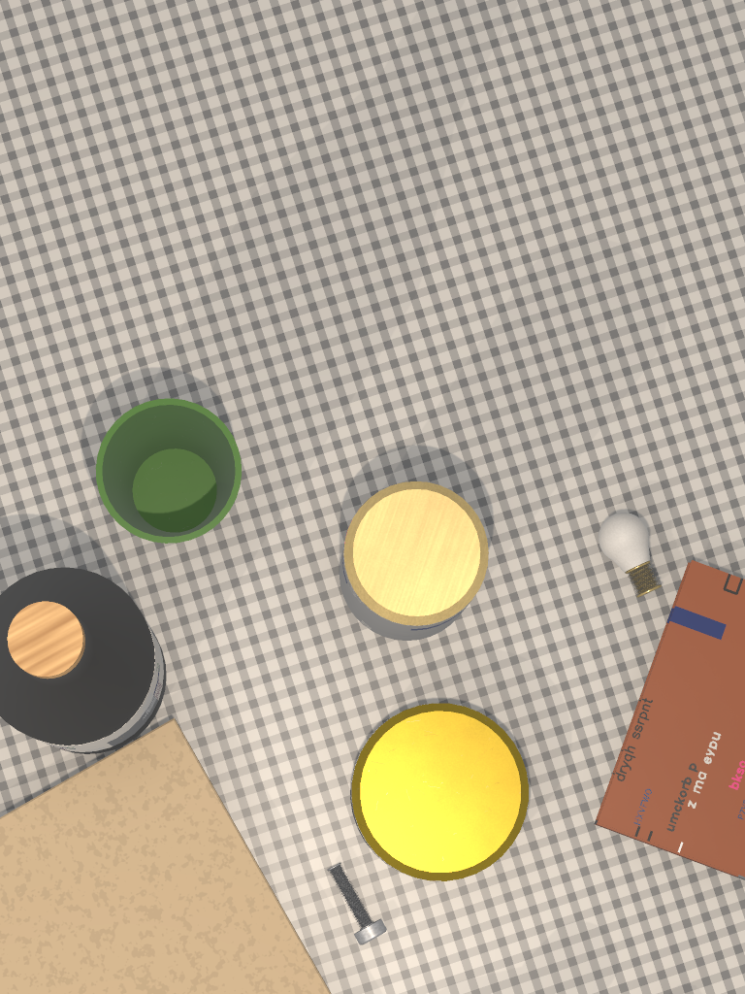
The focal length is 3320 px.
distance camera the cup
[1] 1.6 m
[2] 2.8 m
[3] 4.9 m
1

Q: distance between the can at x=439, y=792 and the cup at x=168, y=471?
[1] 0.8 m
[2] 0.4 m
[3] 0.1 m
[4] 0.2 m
4

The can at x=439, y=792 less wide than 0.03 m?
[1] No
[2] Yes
1

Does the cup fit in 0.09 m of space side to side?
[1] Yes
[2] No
1

